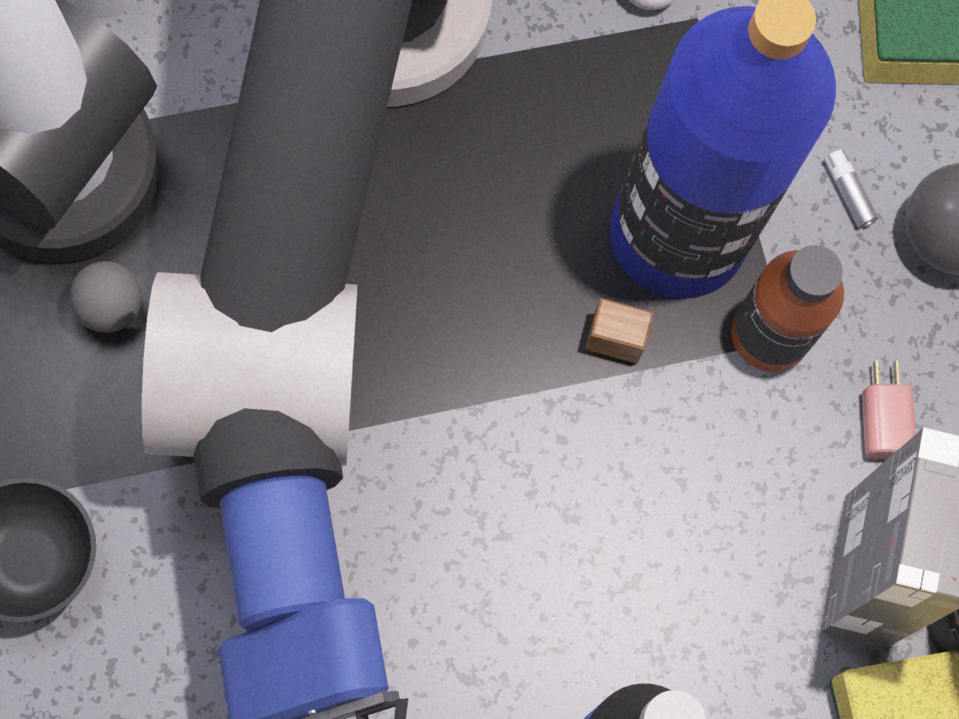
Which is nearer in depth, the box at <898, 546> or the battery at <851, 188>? The box is nearer.
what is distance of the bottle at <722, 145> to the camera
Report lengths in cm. Around 106cm.
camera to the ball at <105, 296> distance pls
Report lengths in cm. Somewhere near 122cm.
